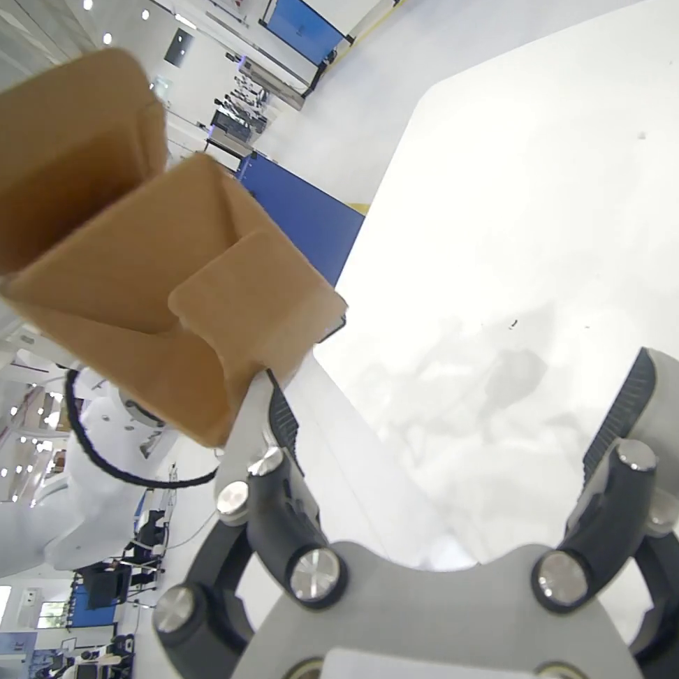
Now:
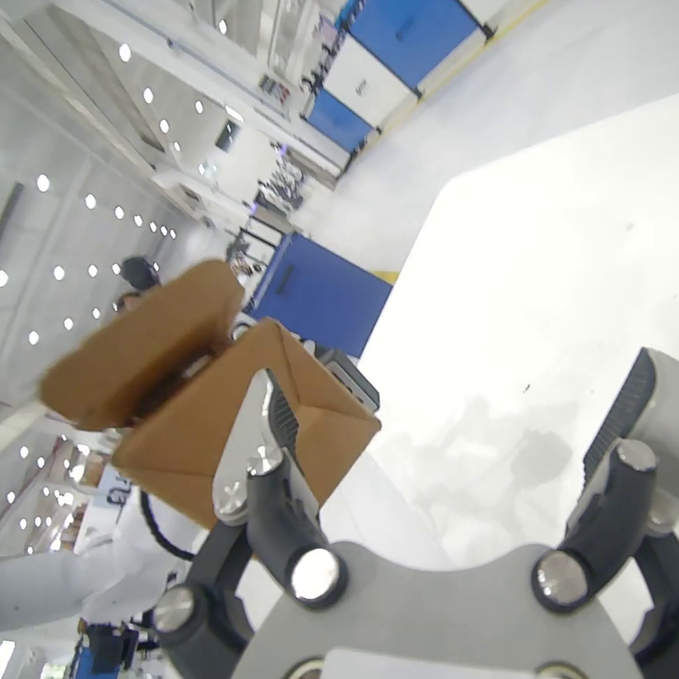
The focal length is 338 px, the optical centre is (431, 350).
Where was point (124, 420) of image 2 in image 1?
moved
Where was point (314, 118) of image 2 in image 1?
[275, 24]
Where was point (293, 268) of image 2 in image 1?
[254, 194]
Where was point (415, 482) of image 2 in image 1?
[390, 414]
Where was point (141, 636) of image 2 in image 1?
[134, 571]
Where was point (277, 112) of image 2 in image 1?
[233, 17]
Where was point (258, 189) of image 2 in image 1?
[216, 110]
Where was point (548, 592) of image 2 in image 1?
on the gripper
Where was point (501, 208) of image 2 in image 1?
[488, 111]
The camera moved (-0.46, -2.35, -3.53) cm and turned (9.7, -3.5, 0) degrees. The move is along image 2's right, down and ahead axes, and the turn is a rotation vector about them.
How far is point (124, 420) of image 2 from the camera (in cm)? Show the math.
Match in image 1: it moved, so can't triangulate
Depth ≈ 13.4 cm
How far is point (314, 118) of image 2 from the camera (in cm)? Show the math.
Match in image 1: (275, 24)
Lens distortion: too large to triangulate
Depth ≈ 501.2 cm
